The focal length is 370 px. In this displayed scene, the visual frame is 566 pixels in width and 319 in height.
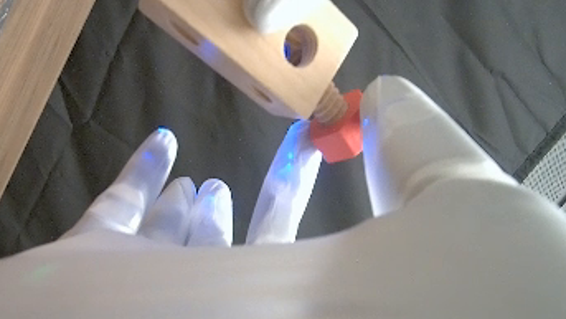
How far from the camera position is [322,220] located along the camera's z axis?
719 mm

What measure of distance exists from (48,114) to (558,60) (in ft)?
2.970

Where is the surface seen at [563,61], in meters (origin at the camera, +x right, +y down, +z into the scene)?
(0.511, -0.156, 0.816)

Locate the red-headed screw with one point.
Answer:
(339,128)

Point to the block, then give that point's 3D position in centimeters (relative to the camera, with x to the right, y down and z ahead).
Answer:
(243, 22), at (-1.2, -3.4, 10.9)

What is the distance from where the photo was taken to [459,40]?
0.727 metres

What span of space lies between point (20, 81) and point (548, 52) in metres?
0.874

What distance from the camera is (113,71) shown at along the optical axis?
53.7 cm

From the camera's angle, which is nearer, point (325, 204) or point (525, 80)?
point (325, 204)

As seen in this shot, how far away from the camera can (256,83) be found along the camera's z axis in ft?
0.376

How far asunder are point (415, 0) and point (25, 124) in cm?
62.0

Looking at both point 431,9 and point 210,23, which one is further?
point 431,9

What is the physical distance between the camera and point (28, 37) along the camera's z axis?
34.1 centimetres

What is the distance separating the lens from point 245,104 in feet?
2.010

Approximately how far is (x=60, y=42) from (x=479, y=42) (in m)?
0.679

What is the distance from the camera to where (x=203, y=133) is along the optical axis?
601 millimetres

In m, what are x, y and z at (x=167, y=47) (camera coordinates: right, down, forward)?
(-0.175, -0.151, 0.556)

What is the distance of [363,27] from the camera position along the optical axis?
2.155 ft

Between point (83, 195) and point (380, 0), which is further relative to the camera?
point (380, 0)
